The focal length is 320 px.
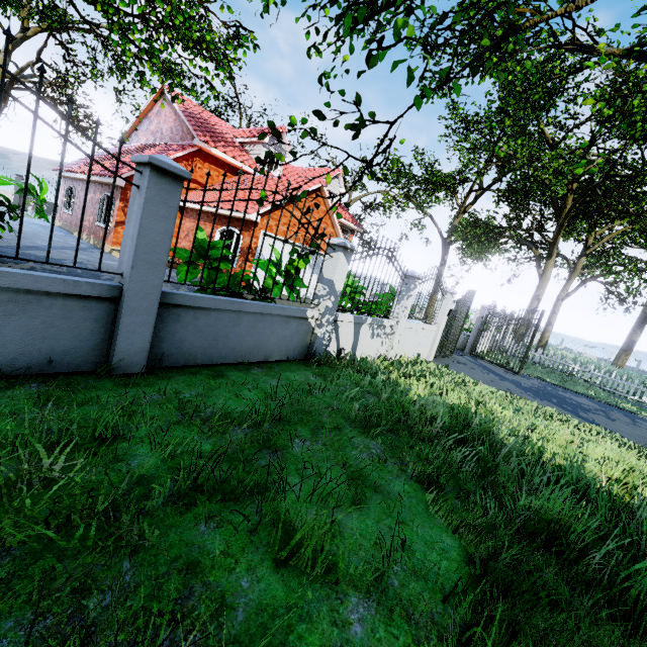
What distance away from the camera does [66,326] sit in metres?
3.12

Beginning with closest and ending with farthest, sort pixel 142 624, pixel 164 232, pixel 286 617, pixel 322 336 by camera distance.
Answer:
pixel 142 624, pixel 286 617, pixel 164 232, pixel 322 336

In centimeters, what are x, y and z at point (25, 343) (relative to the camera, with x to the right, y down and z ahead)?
(-269, 18, 293)

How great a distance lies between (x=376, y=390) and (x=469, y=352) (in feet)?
41.1

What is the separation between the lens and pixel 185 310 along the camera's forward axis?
3.99 meters

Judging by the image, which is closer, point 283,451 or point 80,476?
point 80,476

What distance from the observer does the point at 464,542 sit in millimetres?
2432

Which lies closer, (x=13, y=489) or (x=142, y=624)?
(x=142, y=624)

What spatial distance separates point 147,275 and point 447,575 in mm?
3661

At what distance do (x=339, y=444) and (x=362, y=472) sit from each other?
1.59 ft

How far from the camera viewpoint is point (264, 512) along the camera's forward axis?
6.71 ft

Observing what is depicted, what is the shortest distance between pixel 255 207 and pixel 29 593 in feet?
42.6

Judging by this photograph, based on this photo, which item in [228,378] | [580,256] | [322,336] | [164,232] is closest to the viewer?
[164,232]

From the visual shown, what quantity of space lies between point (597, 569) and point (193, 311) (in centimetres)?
452

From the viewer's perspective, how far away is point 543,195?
23344 mm

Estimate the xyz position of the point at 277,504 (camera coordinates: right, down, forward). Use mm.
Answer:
(-309, 1218, 2172)

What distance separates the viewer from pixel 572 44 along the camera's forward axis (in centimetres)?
595

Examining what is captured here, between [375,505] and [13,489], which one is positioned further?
[375,505]

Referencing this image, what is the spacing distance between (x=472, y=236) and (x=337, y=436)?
2186cm

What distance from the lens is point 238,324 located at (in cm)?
467

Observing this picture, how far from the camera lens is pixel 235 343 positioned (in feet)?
15.5

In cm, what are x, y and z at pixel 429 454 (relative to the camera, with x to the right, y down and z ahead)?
(117, 144, 357)

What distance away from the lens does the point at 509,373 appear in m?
13.9
